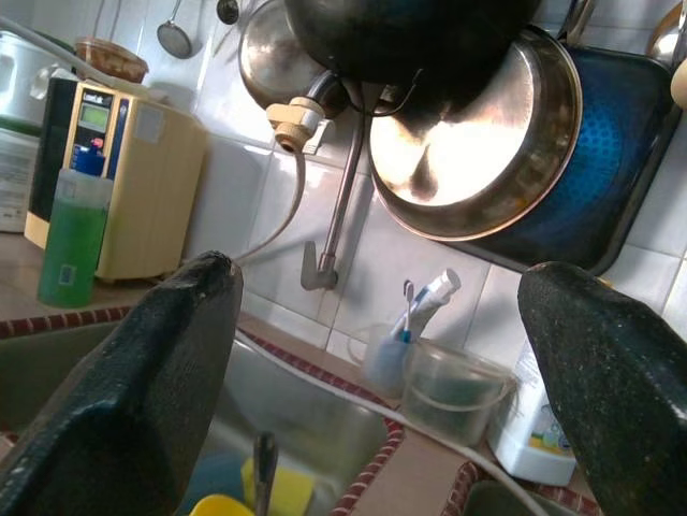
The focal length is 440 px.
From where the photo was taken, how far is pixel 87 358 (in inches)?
2.41

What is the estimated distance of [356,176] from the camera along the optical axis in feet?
2.17

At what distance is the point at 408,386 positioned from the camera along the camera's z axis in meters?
0.52

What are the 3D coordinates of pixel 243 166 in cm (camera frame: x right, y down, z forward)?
(-17.8, -14.9, 75.8)

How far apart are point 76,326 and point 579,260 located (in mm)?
622

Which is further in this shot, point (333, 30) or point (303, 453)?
point (303, 453)

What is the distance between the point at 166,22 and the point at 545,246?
771 mm

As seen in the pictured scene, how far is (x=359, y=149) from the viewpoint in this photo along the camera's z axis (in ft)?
2.08

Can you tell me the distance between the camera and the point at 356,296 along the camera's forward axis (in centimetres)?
66.4

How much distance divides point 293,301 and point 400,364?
223 millimetres

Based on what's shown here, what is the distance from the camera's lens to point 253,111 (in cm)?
75.4

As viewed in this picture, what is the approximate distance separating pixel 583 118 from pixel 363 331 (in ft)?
1.32

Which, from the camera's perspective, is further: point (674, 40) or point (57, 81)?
point (57, 81)

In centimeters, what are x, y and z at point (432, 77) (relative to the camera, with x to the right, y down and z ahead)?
(10.1, -19.9, 49.5)

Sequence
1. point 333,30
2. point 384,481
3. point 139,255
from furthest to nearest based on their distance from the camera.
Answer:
point 139,255
point 333,30
point 384,481

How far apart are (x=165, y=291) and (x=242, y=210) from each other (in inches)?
27.70

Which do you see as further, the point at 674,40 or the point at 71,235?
the point at 71,235

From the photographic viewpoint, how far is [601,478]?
72mm

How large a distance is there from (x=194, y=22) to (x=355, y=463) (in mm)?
808

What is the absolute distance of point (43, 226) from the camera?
705mm

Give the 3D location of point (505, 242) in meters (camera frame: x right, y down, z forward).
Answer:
(0.199, -0.011, 0.533)

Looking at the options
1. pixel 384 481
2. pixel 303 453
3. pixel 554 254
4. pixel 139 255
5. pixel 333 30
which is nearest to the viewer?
pixel 384 481

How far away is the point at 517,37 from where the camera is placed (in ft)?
1.60
